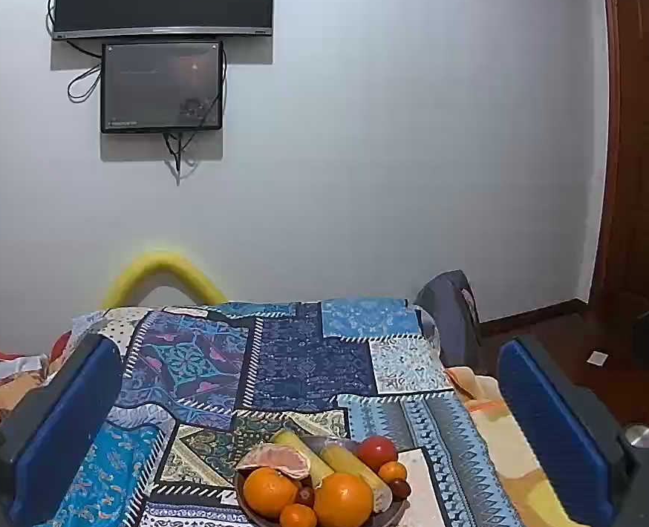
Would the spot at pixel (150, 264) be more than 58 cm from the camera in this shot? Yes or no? Yes
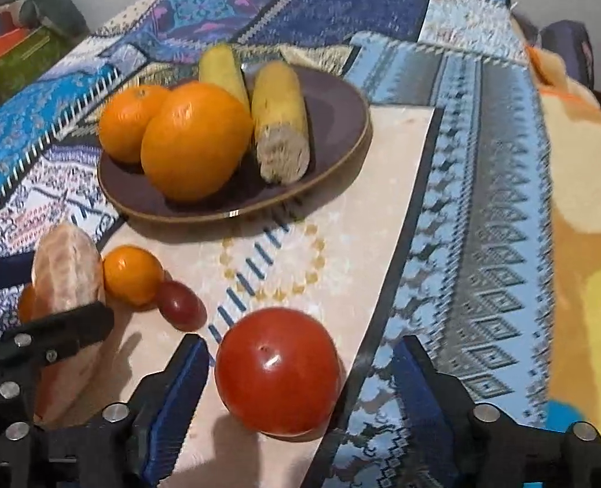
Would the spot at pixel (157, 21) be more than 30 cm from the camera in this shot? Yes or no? Yes
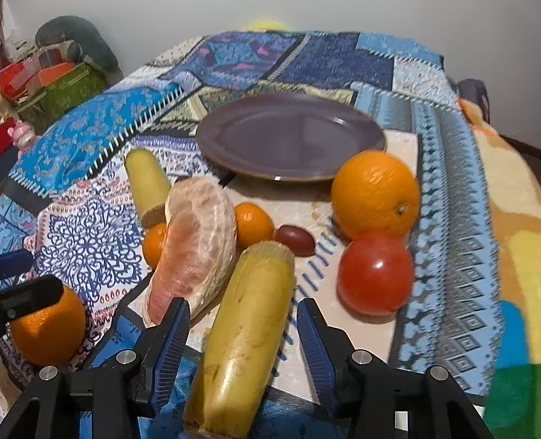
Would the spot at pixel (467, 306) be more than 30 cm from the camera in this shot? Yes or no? No
